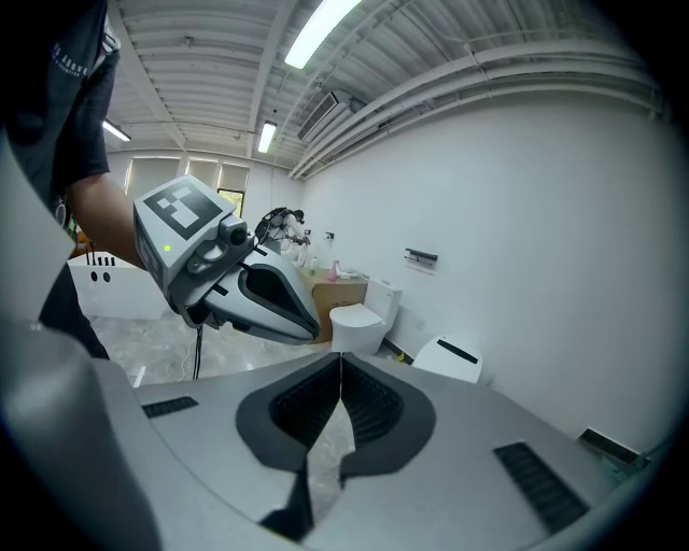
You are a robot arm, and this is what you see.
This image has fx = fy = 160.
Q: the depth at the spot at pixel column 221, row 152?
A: roughly 2.94 meters
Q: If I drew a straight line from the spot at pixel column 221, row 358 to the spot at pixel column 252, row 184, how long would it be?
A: roughly 4.37 meters
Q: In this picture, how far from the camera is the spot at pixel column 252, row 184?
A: roughly 3.79 meters
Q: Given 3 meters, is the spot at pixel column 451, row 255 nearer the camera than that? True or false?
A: true
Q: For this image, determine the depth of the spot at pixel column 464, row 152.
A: roughly 1.03 meters
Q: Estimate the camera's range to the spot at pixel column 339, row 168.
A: roughly 2.76 meters
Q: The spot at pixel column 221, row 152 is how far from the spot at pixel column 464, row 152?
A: roughly 4.91 meters
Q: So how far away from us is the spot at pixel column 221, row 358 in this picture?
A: roughly 1.08 meters
